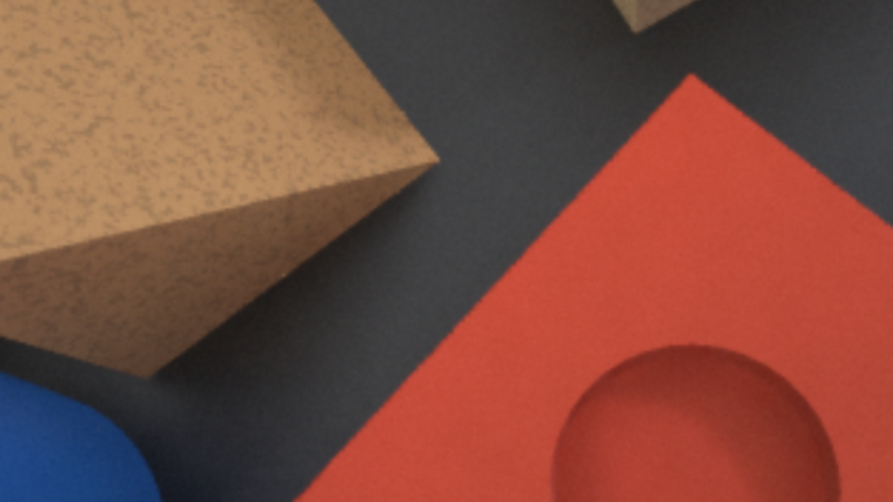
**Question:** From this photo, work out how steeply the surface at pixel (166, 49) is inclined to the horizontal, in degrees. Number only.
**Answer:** 44

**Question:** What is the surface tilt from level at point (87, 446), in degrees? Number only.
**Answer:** 85

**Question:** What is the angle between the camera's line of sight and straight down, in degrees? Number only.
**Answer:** 20

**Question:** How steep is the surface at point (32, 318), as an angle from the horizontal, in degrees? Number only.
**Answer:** 90

